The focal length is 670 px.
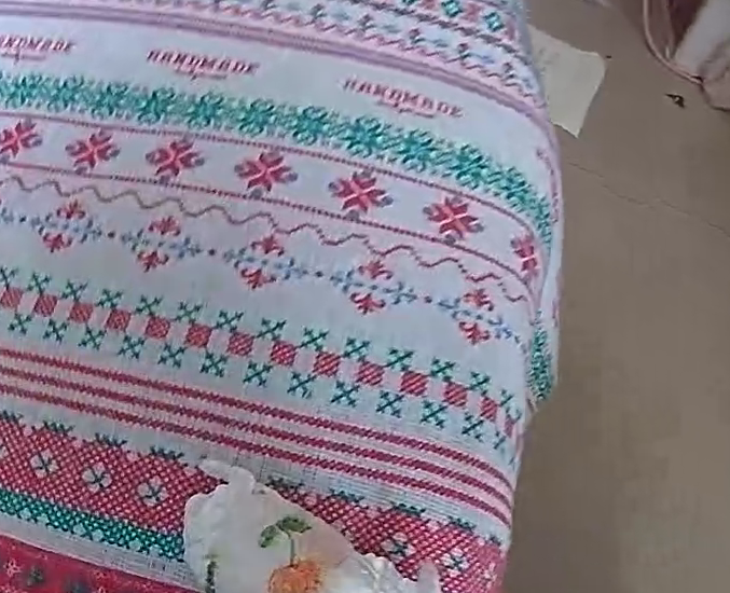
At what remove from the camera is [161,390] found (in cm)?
15.6

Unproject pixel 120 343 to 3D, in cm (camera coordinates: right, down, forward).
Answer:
(-6.2, 1.0, 16.2)

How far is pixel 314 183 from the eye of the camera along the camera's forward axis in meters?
0.196

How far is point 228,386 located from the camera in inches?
6.29

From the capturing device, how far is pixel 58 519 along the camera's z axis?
0.137 meters

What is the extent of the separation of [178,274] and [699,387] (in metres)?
0.477

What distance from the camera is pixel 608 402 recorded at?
0.488 metres

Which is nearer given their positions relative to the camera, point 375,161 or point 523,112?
point 375,161

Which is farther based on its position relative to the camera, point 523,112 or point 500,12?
point 500,12

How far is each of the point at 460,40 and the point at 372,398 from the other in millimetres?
157

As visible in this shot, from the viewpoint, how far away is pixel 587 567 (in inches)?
16.46

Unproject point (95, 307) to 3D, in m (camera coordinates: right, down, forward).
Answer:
(-0.071, 0.001, 0.166)

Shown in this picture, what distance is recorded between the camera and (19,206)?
18.0 centimetres

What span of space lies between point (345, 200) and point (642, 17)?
0.822 meters

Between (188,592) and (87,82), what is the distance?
0.172 m

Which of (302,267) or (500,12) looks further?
(500,12)

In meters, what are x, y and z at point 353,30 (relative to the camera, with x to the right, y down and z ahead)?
(-0.004, -0.102, 0.240)

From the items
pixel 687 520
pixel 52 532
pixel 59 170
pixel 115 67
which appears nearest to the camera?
pixel 52 532

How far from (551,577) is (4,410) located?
380mm

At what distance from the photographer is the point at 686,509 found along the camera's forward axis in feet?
1.478

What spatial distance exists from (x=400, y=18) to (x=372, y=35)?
17mm

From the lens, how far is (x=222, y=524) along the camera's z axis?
124 millimetres

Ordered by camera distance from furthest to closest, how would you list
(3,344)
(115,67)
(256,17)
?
(256,17), (115,67), (3,344)
